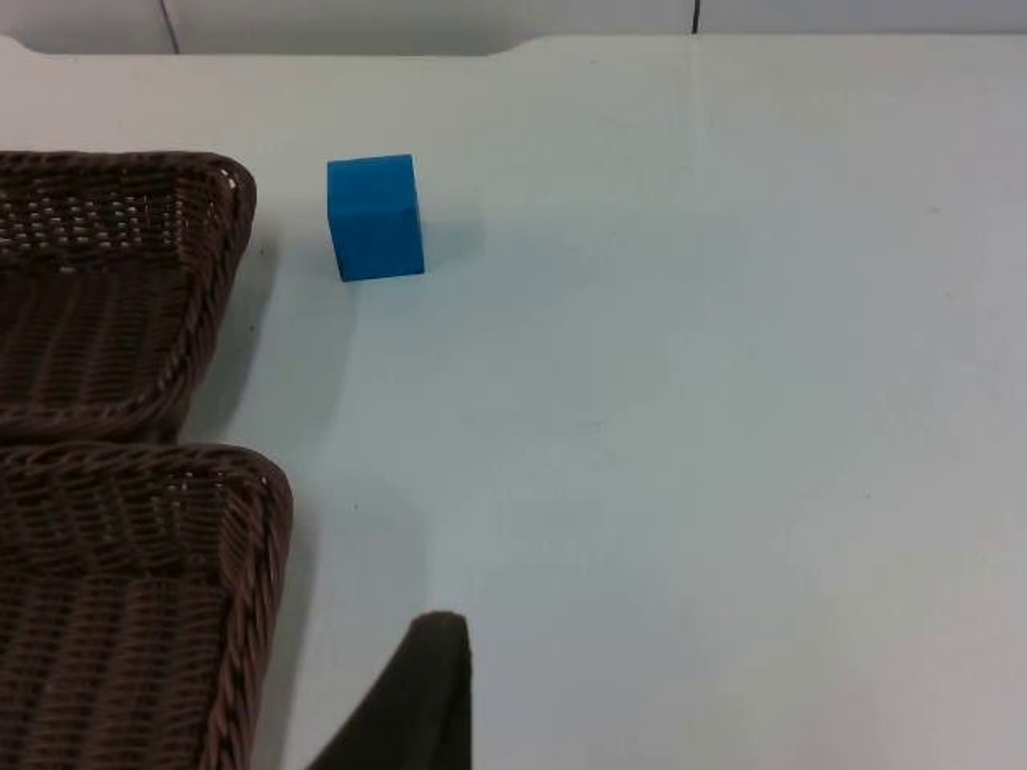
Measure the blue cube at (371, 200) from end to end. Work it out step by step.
Real size: about 6.8 cm
Edge pixels: (367, 157), (380, 277)
Size in pixels = sqrt((380 - 367)^2 + (277 - 157)^2) = 121 px
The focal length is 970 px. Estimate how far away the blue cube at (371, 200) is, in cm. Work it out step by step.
Depth = focal length * real size / size in pixels = 970 * 6.8 / 121 = 54.5 cm
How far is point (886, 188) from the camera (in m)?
0.608
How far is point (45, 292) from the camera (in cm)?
55.5
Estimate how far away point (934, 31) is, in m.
0.728
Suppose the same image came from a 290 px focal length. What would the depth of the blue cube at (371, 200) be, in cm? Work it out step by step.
Depth = focal length * real size / size in pixels = 290 * 6.8 / 121 = 16.3 cm
